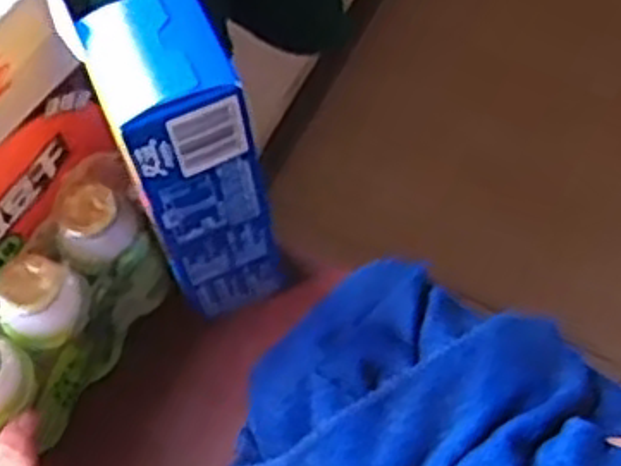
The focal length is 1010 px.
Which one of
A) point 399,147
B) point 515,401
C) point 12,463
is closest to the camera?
point 12,463

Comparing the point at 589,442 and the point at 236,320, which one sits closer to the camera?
the point at 589,442

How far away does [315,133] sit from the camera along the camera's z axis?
60.34 inches

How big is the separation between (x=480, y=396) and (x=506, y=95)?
131.0 cm

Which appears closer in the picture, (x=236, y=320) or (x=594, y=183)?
(x=236, y=320)

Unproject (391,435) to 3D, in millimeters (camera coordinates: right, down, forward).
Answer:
(38, 96, 470)

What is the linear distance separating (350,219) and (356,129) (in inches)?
5.46

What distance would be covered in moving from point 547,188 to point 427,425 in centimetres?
132.6

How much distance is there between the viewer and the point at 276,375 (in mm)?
498

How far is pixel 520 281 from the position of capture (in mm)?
1728

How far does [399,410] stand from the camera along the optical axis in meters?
0.48

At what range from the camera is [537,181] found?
68.10 inches

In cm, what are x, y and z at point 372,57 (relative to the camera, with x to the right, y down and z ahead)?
(9.5, -26.7, 157.1)

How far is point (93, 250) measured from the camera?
0.46 metres

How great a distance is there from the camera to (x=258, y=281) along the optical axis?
52.0cm

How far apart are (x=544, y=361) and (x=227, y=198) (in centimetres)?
18.0

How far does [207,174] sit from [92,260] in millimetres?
91

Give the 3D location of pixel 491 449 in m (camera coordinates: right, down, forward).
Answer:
(0.083, 0.099, 0.456)

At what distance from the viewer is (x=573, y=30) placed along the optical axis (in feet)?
5.70

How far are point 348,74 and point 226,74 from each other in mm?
1195

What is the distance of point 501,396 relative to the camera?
47.9 cm

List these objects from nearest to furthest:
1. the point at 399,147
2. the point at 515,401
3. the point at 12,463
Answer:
the point at 12,463, the point at 515,401, the point at 399,147

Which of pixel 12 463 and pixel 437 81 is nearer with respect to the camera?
pixel 12 463
